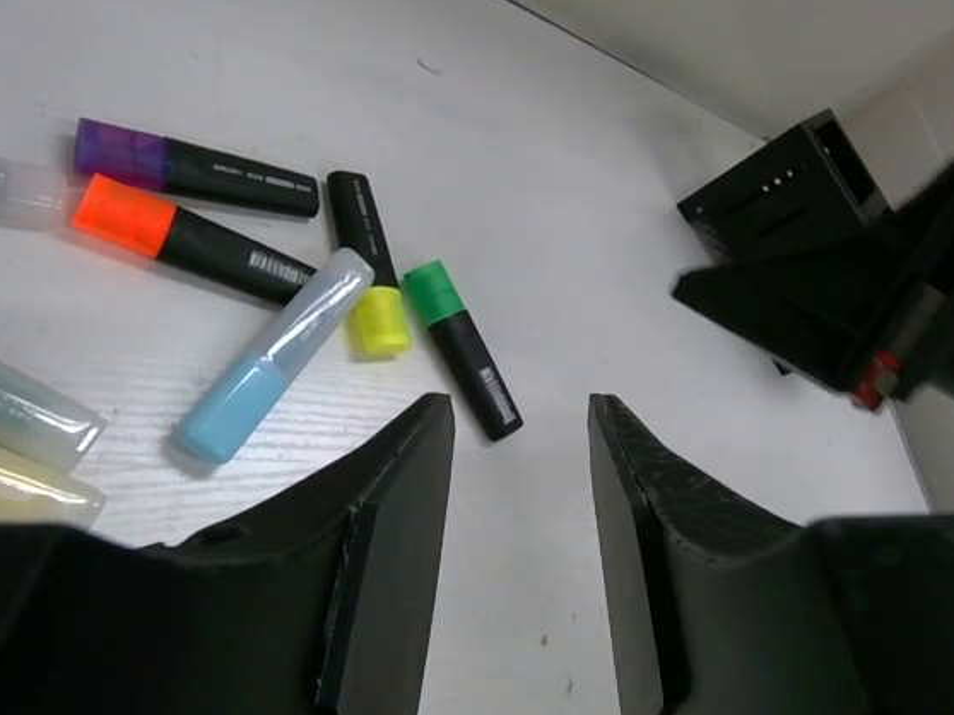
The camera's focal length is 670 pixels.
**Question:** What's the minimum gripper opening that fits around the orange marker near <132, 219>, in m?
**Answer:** 0.024 metres

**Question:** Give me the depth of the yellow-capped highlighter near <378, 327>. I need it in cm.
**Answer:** 33.2 centimetres

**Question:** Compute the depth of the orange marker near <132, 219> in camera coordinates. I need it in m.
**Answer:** 0.272 metres

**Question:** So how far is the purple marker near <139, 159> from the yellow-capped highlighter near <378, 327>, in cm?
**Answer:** 12.6 centimetres

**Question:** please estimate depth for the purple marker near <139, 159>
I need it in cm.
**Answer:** 28.4 centimetres

